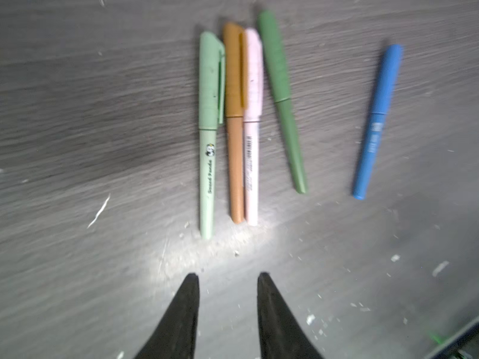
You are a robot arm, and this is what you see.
<question>Measure the gap from the fingertips to the blue pen @ (x=376, y=124). Give it in cm.</question>
<answer>19.9 cm</answer>
<question>To line the tool tip up with the dark green pen @ (x=283, y=102), do you move up or down in the image?</question>
<answer>up</answer>
<question>I need to point straight at the pale green pen @ (x=207, y=149). How much left/right, how much up/down, in cm?</question>
<answer>1.1 cm to the left, 3.7 cm up</answer>
<question>If we only count the gripper's forward direction, how far is the dark green pen @ (x=283, y=102) from the fingertips, in cm?</question>
<answer>10.2 cm</answer>
<question>How much lateral travel brings the tool tip in line with the dark green pen @ (x=283, y=102), in cm?</question>
<answer>4.8 cm to the right</answer>
<question>What is the remaining forward travel for the fingers to reach the pale green pen @ (x=207, y=149), in cm?</question>
<answer>7.4 cm</answer>
